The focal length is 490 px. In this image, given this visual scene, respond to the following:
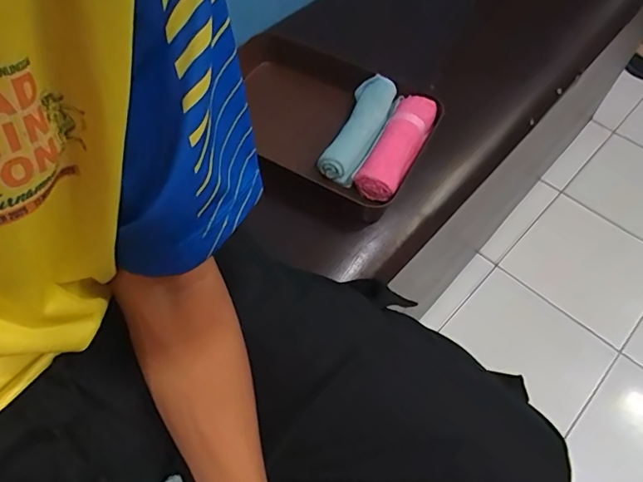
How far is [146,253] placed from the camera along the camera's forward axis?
0.298 metres

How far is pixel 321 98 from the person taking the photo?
0.628 metres

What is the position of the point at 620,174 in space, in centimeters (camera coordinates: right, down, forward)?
(89.5, -20.0, 145.5)

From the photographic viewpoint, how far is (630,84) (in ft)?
5.490

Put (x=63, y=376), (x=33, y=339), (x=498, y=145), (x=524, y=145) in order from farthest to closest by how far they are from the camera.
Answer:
(x=524, y=145) > (x=498, y=145) > (x=63, y=376) > (x=33, y=339)

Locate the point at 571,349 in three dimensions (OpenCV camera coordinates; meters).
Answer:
(0.557, 0.241, 1.082)

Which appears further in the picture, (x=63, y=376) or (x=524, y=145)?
(x=524, y=145)

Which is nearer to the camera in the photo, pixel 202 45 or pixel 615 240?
pixel 202 45

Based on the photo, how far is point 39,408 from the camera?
1.009ft

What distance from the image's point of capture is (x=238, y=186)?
0.329 metres

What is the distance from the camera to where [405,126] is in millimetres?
552

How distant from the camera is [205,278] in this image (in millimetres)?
322

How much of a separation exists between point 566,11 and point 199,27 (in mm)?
1004

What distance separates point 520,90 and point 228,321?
98.9 cm

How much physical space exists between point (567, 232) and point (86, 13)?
1.407 meters

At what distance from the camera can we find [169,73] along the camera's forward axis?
245 mm

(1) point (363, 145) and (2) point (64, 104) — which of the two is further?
(1) point (363, 145)

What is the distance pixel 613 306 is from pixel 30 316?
1490 mm

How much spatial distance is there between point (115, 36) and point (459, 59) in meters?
1.291

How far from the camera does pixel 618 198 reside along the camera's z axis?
4.901 ft

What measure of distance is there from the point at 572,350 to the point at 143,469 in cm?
100.7

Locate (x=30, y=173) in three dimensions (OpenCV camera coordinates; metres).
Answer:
(-0.130, -0.030, 0.218)

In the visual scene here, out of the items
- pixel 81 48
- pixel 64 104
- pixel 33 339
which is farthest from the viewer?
pixel 33 339
